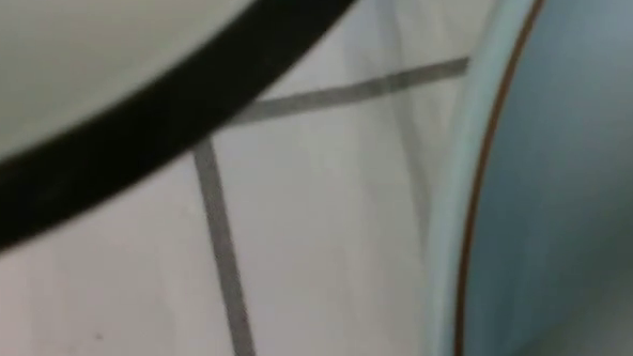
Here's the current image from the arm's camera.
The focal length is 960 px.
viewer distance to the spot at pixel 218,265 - 0.114 meters
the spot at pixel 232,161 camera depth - 0.113 meters
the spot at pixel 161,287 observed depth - 0.113 meters
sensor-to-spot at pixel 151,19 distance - 0.100 meters
